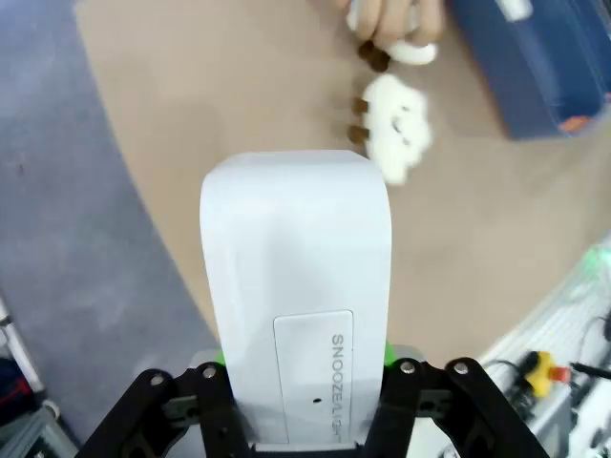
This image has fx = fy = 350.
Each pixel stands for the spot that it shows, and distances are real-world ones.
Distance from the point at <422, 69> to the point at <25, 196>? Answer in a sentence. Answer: I'd say 133.1 centimeters.
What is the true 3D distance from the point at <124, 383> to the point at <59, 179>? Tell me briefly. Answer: Looks like 78.9 centimeters.
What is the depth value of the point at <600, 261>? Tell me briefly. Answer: Around 70.6 centimeters.
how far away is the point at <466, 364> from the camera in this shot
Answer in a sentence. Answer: It's about 11.0 centimeters away.
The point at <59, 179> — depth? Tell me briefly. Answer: Maybe 102.3 centimeters.
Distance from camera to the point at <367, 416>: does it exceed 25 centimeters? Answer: No
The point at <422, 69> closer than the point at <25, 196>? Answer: Yes
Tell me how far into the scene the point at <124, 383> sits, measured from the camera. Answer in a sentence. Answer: The point at <124, 383> sits about 109.9 centimeters away.
